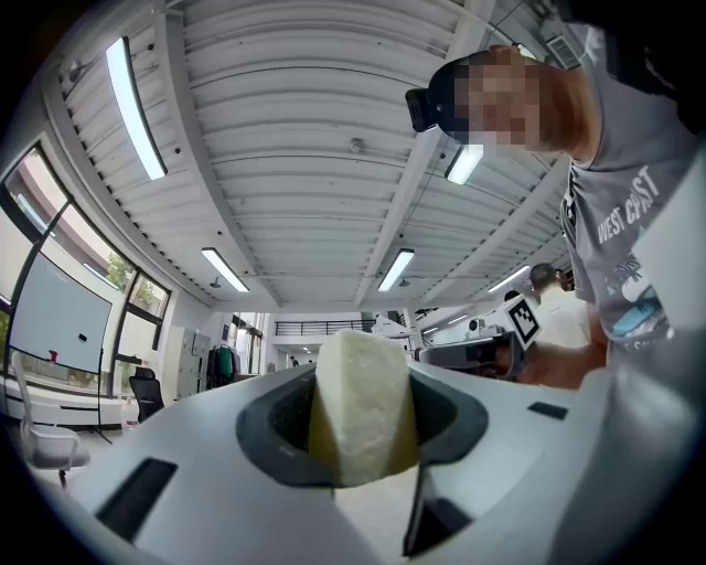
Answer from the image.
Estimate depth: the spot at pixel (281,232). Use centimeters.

~203.2 cm

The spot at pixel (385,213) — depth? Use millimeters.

~1930 mm

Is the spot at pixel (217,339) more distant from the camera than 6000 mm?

no

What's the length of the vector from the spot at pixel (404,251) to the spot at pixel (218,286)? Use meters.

~2.943 m

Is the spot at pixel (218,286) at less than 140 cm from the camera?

no

